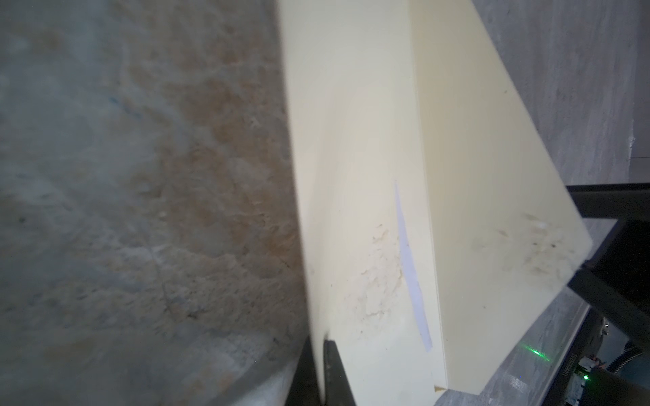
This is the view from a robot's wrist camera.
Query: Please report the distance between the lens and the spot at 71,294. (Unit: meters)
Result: 0.061 m
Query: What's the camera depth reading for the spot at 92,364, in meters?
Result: 0.065 m
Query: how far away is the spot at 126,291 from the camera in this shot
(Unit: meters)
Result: 0.066 m
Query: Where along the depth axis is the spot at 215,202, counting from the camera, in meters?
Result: 0.073 m
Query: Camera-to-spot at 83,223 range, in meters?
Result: 0.060 m
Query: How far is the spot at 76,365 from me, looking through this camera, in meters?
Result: 0.063 m
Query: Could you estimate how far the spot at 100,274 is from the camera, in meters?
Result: 0.063 m
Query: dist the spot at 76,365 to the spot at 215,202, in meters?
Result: 0.056 m
